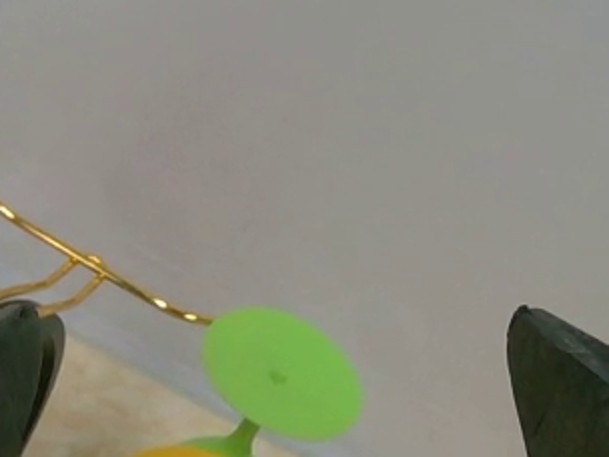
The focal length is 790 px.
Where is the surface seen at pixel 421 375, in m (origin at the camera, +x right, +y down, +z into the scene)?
(0.090, 0.114, 0.612)

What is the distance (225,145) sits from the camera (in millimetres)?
559

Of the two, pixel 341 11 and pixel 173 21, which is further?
pixel 173 21

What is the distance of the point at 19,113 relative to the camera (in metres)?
0.591

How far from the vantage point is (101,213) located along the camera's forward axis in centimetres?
61.8

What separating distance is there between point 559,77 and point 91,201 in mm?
358

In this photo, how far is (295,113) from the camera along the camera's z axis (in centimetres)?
53.3

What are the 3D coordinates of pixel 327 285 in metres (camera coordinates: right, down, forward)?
(0.017, 0.043, 0.594)

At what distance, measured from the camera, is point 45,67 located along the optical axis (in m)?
0.566

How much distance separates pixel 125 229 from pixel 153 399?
0.139 metres

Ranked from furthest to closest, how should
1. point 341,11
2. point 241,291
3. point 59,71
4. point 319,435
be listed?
1. point 241,291
2. point 59,71
3. point 341,11
4. point 319,435

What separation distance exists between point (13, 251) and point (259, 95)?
0.894 ft

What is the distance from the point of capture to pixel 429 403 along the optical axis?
0.623m

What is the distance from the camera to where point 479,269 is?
1.818 ft

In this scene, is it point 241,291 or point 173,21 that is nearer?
point 173,21

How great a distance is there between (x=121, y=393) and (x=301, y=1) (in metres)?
0.335

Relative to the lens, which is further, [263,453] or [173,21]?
[263,453]

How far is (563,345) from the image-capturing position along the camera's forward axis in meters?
0.123

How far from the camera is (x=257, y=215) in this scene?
1.906 feet

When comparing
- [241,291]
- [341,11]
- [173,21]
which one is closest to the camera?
[341,11]

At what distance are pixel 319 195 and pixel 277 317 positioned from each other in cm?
20.1

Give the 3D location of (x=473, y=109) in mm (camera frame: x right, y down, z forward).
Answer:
(107, -76, 499)

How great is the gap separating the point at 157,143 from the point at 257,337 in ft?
0.848
